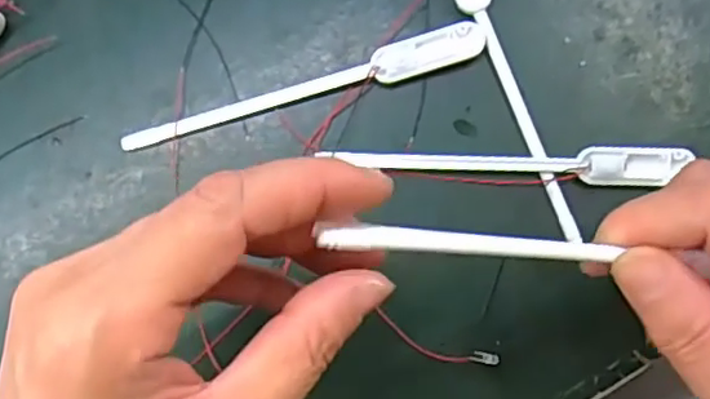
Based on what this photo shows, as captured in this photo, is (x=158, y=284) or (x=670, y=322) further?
(x=670, y=322)

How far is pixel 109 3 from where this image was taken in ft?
0.981

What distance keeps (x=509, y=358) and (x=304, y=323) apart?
12.2cm

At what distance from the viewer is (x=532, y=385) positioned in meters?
0.286

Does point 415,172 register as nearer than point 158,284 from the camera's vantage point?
No

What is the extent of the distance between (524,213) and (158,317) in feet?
0.566

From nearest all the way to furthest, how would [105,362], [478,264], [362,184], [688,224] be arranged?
[105,362] → [362,184] → [688,224] → [478,264]

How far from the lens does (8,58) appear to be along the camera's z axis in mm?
294

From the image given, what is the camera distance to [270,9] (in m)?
0.304

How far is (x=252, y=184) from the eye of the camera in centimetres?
17.2

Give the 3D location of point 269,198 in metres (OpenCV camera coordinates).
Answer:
(-0.020, 0.000, 0.173)

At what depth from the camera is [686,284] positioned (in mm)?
212

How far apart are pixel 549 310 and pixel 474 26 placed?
0.374 ft

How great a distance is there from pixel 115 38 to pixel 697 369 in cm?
23.9

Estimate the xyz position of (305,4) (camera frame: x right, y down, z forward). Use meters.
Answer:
(-0.020, -0.079, 0.304)

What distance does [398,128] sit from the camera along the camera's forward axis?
0.977 feet

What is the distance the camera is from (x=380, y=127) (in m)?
0.298

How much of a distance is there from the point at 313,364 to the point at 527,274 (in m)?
0.120

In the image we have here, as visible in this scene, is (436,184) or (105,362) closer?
(105,362)

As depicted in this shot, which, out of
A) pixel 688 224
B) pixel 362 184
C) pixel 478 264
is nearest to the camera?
pixel 362 184

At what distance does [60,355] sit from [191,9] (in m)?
0.179

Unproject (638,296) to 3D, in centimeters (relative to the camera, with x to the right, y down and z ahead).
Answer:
(8.3, 2.8, 21.9)

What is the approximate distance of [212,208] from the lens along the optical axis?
0.553 ft
